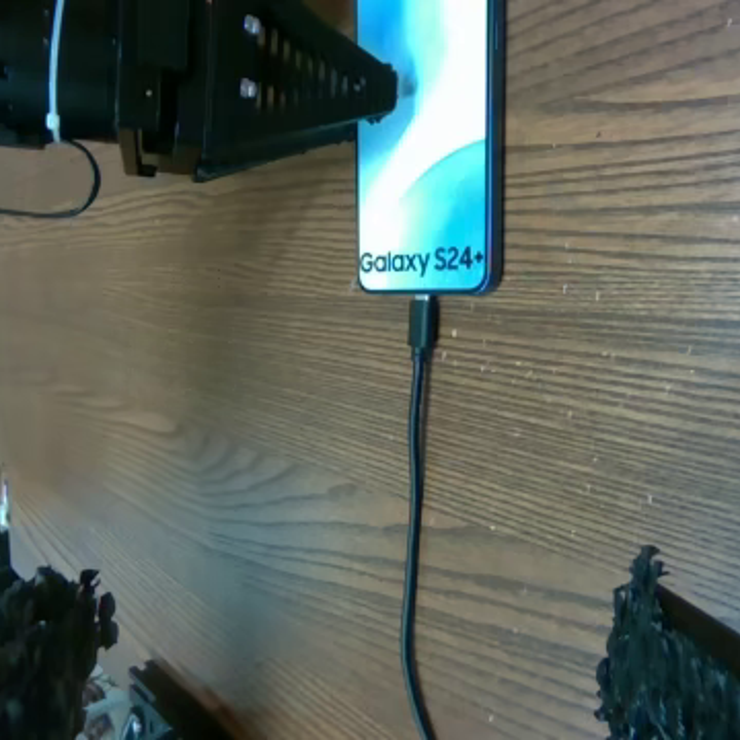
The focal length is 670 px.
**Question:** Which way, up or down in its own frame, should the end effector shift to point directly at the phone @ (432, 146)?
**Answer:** up

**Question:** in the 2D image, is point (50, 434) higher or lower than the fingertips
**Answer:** higher

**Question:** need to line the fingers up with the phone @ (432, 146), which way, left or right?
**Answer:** right

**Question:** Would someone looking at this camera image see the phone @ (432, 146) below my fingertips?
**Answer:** no

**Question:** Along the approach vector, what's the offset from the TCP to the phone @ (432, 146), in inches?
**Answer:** 8.2

